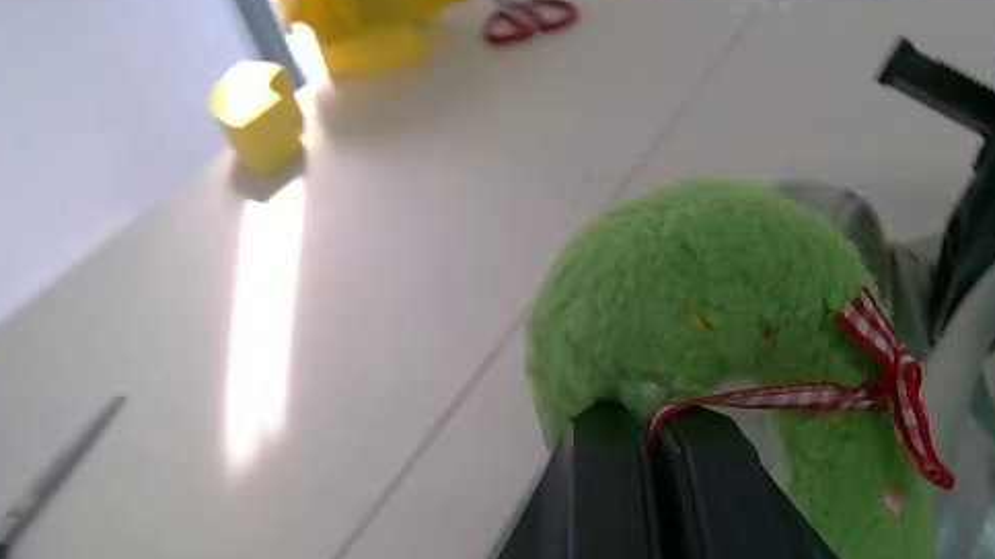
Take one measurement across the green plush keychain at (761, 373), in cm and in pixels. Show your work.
Actual size ≈ 6.4 cm
Endpoints: (561, 253), (949, 486)
Size in the image = √((949 − 561)² + (486 − 253)²) = 453 px
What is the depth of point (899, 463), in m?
0.11
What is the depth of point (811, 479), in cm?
10.9
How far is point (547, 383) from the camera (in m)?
0.10
